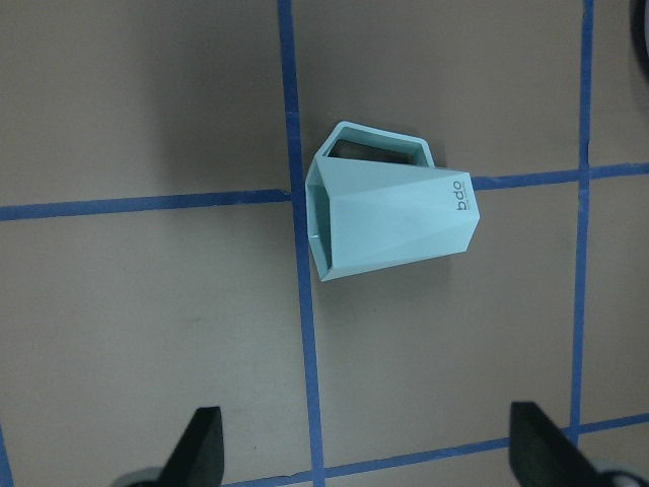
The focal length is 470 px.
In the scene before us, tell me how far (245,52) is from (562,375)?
1.264 ft

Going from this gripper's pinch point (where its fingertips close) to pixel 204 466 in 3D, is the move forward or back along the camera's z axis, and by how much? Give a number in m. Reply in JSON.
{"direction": "back", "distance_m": 0.035}

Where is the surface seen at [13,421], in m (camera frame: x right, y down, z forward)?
(-0.234, 0.132, 0.350)

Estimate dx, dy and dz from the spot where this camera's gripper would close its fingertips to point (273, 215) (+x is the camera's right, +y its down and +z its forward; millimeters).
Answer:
(-53, -80, 196)

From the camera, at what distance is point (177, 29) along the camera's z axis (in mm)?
322

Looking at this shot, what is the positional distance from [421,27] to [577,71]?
0.136 m

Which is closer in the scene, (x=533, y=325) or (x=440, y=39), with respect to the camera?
(x=440, y=39)

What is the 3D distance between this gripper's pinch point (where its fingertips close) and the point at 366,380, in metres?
0.242

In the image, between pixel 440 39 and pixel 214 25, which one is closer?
pixel 214 25

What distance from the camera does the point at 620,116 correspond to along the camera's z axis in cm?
39.2

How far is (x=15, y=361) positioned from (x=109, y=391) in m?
0.068

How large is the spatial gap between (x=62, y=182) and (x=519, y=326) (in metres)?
0.380

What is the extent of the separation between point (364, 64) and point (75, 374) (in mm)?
316

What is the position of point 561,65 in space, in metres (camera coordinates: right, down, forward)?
(0.187, -0.144, 0.375)

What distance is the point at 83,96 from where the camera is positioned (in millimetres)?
320

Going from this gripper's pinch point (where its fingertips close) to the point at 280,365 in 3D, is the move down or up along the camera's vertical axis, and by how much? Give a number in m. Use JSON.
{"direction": "down", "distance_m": 0.039}

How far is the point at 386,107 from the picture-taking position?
357mm

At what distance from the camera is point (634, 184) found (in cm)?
40.6

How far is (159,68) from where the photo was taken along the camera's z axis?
0.325 metres

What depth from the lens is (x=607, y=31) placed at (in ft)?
1.236

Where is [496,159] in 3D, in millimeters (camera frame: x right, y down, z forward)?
(137, -69, 380)

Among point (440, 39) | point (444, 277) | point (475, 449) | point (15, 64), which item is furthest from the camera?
point (475, 449)

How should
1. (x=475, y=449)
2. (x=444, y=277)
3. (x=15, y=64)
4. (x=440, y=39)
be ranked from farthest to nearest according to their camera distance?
1. (x=475, y=449)
2. (x=444, y=277)
3. (x=440, y=39)
4. (x=15, y=64)

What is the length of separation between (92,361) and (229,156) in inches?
7.26

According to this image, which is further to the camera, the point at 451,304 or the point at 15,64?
the point at 451,304

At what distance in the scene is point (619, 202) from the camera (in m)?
0.407

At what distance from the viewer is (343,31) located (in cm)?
34.2
